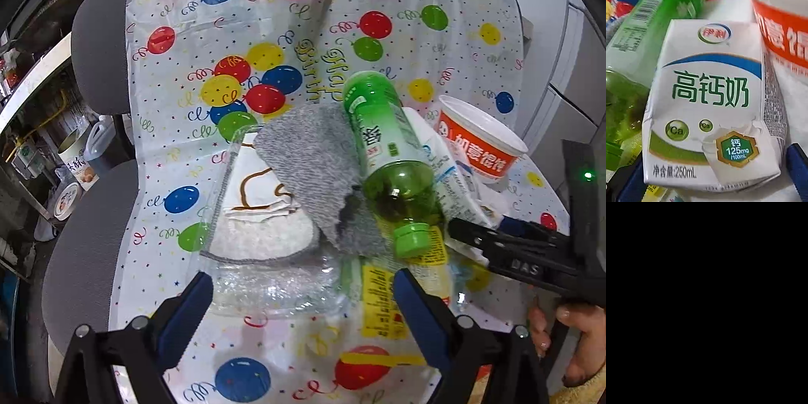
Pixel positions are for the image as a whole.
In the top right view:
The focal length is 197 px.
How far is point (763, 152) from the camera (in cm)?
9.4
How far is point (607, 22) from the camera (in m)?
0.297
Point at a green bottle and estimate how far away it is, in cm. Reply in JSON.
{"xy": [641, 57], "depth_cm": 13.0}
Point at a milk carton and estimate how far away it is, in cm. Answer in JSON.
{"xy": [712, 102], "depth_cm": 10.5}
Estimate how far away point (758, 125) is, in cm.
10.3
